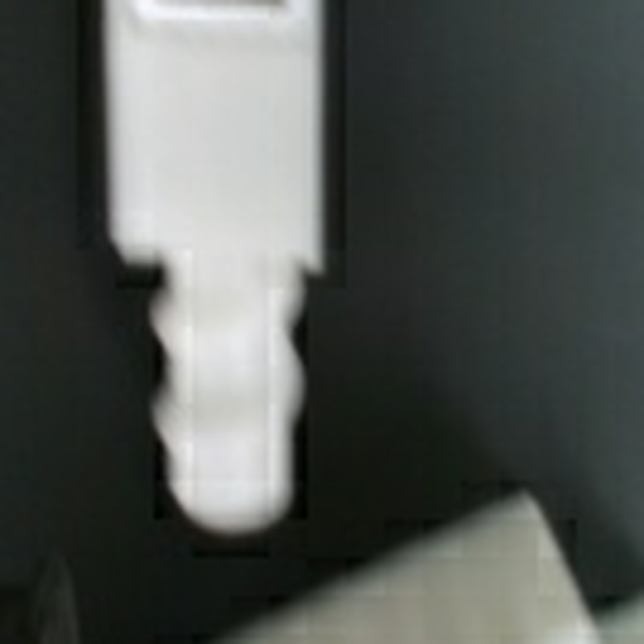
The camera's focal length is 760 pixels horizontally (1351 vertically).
[request] Which is further into the scene, the spot at x=391, y=386 or the spot at x=185, y=161?
[reply] spot at x=391, y=386
[request] How far from the camera would you say the spot at x=535, y=401 is? Report lengths in cm. Leave out the unit.
[reply] 15.1
[request] What is the depth value of the spot at x=7, y=420? Report lengths in cm. Leave out the unit.
[reply] 15.1
